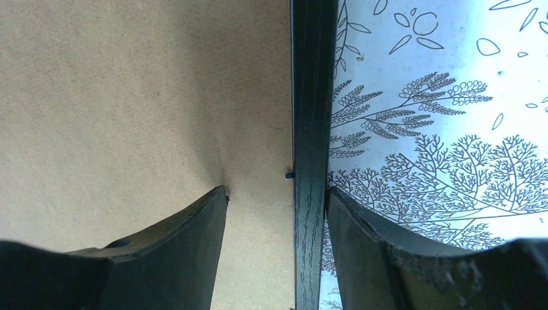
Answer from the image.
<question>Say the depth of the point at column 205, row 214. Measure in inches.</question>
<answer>4.2 inches</answer>
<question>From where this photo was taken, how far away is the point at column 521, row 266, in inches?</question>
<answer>1.3 inches</answer>
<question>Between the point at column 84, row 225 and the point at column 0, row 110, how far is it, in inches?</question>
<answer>3.6 inches</answer>
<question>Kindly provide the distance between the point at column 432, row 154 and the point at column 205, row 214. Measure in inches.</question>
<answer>4.1 inches</answer>
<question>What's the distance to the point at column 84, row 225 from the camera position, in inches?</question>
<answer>8.0 inches</answer>
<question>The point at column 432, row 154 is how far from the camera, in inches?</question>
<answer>5.0 inches</answer>
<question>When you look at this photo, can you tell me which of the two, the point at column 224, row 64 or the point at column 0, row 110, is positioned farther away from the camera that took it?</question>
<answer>the point at column 0, row 110</answer>
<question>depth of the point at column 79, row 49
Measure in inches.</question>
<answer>5.2 inches</answer>
